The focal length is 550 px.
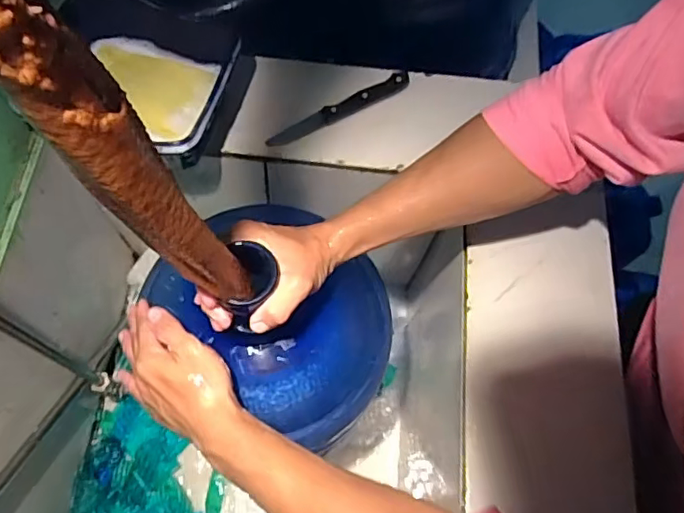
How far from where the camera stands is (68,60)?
0.568 ft

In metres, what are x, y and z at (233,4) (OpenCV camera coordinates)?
(-0.134, -0.309, 0.666)

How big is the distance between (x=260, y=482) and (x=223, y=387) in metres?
0.079

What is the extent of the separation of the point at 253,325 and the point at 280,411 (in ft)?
0.311

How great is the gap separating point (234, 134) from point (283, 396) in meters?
0.301

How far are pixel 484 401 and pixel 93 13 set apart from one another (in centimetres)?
57.9

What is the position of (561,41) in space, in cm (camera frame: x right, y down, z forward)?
(49.9, -49.4, 132.4)

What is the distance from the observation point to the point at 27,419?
807 millimetres

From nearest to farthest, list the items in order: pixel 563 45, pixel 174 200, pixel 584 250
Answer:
pixel 174 200
pixel 584 250
pixel 563 45

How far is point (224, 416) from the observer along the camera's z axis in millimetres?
419

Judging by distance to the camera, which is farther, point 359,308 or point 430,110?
point 430,110

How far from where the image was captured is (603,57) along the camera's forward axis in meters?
0.384

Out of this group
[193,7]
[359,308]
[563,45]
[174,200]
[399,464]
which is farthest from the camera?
[563,45]

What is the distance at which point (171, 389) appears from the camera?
43.5 centimetres

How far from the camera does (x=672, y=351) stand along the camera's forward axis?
1.472 ft

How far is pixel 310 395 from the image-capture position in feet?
1.586

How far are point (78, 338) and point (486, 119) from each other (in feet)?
1.987

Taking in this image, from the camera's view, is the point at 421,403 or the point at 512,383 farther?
the point at 421,403

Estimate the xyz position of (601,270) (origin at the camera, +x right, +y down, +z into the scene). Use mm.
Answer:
(255, 14, 576)

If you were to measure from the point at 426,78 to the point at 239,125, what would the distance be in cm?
22.6

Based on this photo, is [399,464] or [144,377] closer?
[144,377]

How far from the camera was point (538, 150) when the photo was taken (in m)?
0.437

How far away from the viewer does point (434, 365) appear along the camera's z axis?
886mm
